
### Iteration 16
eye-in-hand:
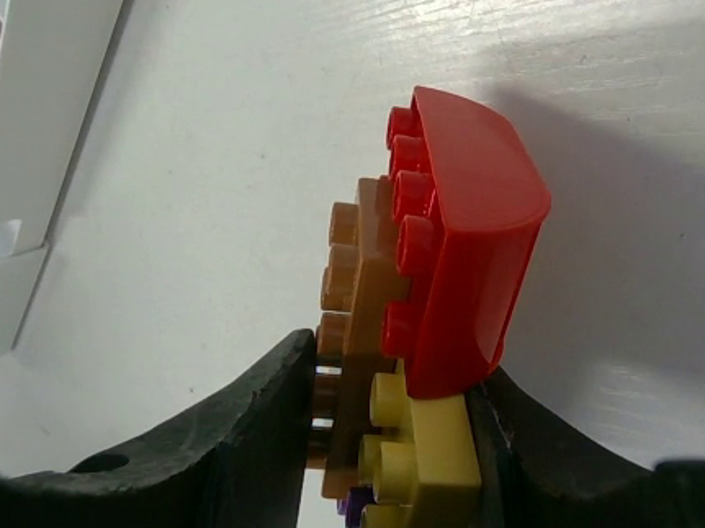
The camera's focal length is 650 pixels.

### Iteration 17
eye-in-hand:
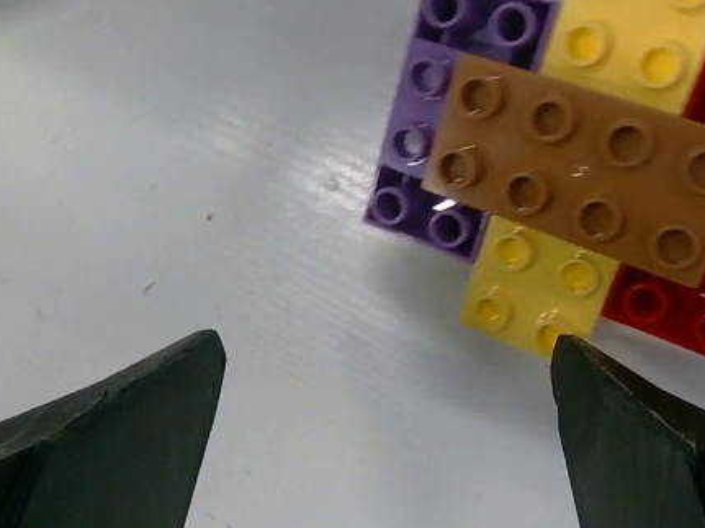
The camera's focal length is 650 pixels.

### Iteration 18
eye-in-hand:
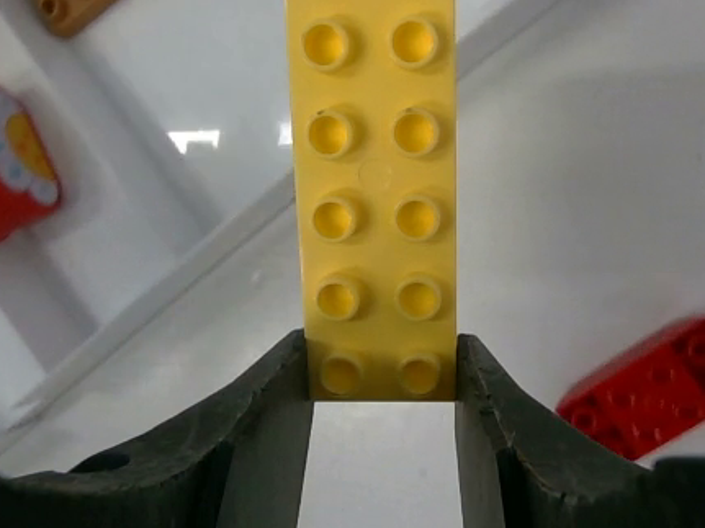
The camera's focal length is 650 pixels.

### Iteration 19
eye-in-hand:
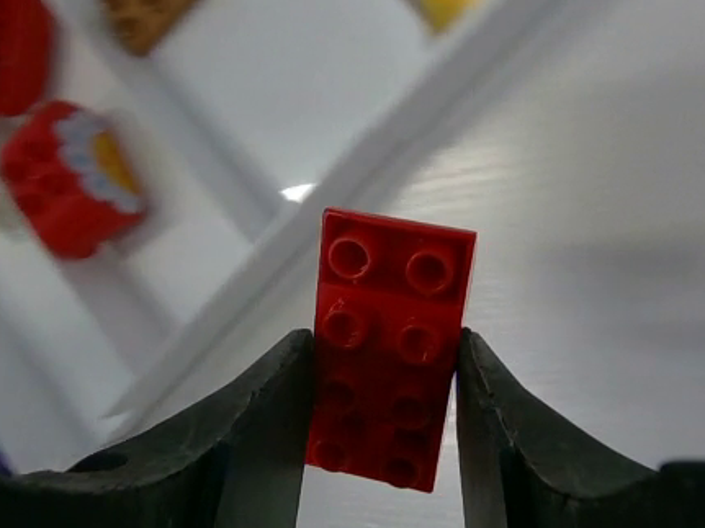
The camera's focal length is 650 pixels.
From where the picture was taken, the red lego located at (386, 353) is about 5.5 in away.
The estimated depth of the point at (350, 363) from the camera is 5.5 in.
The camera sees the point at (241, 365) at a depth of 11.5 in.
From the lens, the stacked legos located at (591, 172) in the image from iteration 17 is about 5.1 in away.
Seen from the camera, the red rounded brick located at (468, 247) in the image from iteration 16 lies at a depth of 3.8 in.
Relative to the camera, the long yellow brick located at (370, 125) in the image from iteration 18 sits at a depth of 4.7 in.
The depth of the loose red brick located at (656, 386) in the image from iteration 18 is 8.6 in.
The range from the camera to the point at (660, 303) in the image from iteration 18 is 9.1 in.
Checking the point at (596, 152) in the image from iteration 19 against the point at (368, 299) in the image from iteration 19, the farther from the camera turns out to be the point at (596, 152) in the image from iteration 19.
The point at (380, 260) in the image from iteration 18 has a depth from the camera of 4.9 in.
